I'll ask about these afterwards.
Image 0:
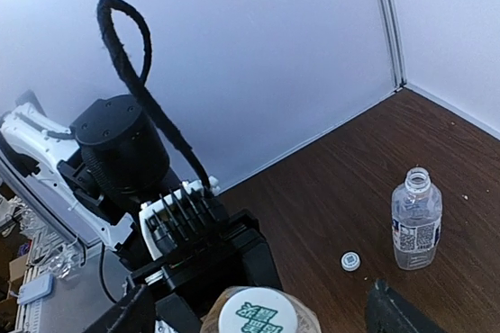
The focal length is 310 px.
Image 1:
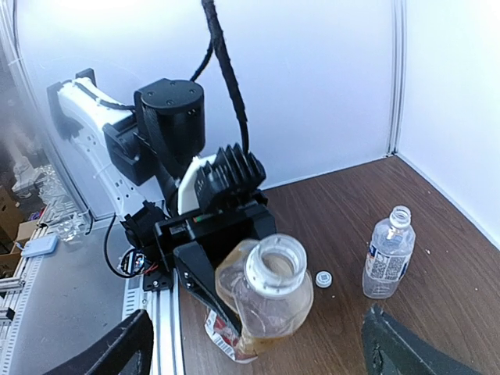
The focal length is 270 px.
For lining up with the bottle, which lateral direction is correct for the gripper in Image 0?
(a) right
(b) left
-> a
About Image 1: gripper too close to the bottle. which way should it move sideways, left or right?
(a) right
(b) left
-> b
